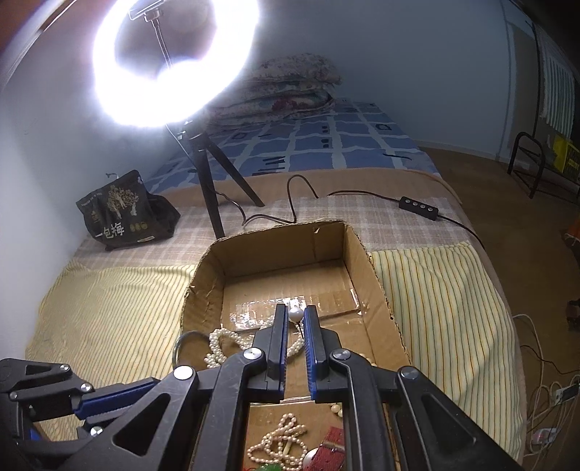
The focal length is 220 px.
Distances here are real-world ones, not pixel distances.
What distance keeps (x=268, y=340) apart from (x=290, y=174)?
0.436 metres

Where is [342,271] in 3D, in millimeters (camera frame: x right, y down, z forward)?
(61, 23, 264)

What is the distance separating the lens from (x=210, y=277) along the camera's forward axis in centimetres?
24.8

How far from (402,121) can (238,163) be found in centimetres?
129.9

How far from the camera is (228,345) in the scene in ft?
0.717

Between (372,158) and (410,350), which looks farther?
(372,158)

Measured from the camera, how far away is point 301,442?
141mm

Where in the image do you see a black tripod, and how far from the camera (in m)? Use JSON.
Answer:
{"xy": [207, 181], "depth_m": 0.316}

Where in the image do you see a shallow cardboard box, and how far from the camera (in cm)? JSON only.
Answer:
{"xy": [276, 246], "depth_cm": 26.2}

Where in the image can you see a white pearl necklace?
(215, 345)

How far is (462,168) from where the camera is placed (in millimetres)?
1083

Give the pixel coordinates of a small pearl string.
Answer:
(279, 442)

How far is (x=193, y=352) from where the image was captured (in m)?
0.175

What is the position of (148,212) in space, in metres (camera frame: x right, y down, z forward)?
(-0.261, -0.072, 0.343)

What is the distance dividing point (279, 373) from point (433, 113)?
1775 millimetres

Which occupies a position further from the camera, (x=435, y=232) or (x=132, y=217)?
(x=132, y=217)

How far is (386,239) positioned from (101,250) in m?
0.626

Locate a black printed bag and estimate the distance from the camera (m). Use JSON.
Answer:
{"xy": [123, 214], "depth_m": 0.350}

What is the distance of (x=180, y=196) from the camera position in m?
0.504

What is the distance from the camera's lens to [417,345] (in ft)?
0.617

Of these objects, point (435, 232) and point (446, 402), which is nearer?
point (446, 402)

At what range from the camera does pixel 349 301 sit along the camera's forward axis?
236 mm
